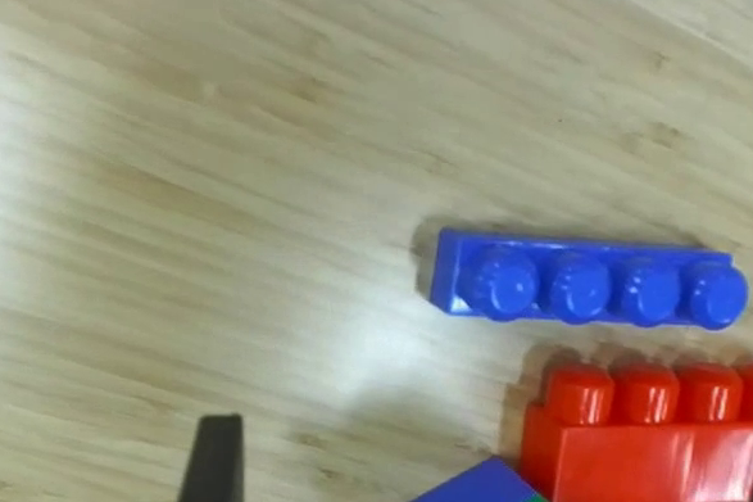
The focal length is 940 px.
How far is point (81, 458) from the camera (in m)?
0.367
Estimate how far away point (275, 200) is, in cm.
35.6
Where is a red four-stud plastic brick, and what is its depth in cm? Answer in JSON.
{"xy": [640, 432], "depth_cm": 39.7}
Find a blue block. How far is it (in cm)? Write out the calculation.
Location: (509, 277)
Edge pixels: (434, 271), (747, 296)
Size in pixels = sqrt((747 - 434)^2 + (296 - 271)^2) = 314 px
Actual size ≈ 12.8 cm
Depth = focal length * actual size / size in pixels = 940 * 12.8 / 314 = 38.3 cm
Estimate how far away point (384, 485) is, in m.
0.408
